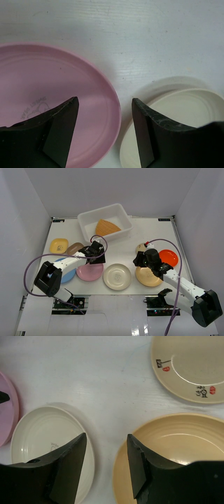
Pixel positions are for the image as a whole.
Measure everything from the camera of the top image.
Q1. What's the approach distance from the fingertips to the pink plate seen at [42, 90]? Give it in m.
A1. 0.023 meters

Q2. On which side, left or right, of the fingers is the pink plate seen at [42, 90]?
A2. Left

